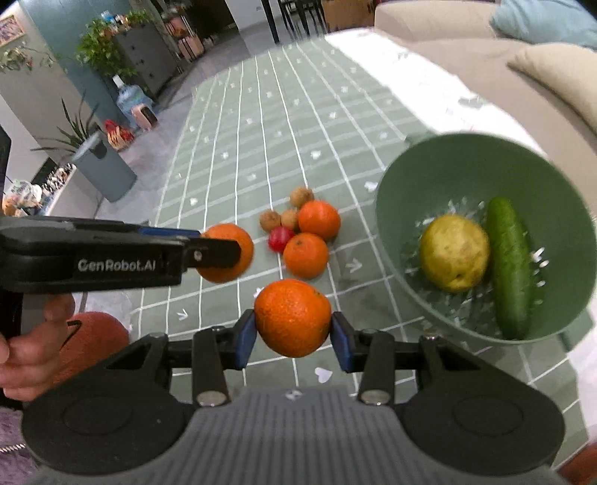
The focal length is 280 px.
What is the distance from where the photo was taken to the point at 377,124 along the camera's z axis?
380 mm

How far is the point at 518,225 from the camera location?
19.0 centimetres

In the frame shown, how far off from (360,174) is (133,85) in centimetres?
289.4

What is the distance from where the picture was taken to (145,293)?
33.8 centimetres

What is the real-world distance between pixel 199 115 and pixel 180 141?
0.112 metres

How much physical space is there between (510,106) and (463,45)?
1.180 feet

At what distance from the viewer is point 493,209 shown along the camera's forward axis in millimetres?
217

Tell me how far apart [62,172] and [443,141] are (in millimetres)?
1993

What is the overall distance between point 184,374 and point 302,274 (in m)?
0.165

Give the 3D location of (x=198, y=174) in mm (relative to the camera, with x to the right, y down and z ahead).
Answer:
(-167, -134, 452)

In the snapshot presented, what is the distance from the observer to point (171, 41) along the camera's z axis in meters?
3.176

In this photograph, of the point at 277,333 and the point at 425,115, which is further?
the point at 425,115

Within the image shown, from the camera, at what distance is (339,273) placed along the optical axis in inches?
10.55

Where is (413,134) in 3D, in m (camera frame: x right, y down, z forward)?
(0.167, -0.166, 0.346)

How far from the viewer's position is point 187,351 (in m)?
0.086

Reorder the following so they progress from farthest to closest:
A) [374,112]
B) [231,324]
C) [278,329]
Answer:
[374,112] → [231,324] → [278,329]

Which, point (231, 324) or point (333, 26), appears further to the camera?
point (333, 26)

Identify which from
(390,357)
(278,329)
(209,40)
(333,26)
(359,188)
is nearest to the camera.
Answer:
(390,357)

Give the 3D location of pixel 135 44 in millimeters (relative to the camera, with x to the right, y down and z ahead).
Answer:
(-1700, -2202, 1985)

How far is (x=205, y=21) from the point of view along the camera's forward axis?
3.684 metres

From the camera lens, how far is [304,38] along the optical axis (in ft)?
7.264

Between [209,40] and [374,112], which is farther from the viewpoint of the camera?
[209,40]

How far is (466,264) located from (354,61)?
0.598 m
